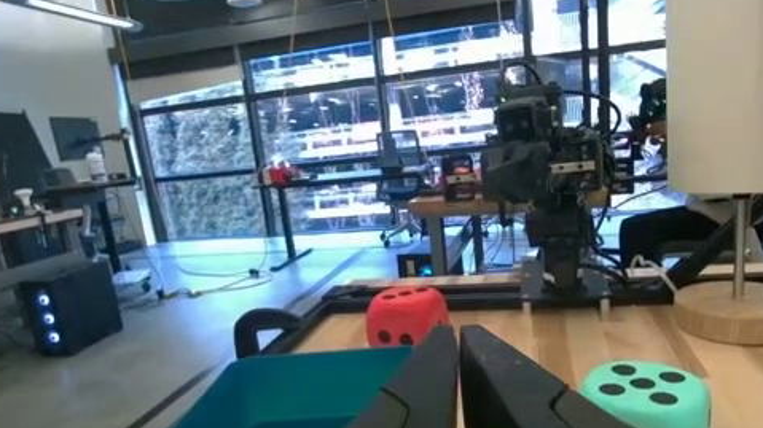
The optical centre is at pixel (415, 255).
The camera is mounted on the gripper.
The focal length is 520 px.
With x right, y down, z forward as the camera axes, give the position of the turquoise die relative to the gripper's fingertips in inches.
(5.9, 3.0, 9.4)
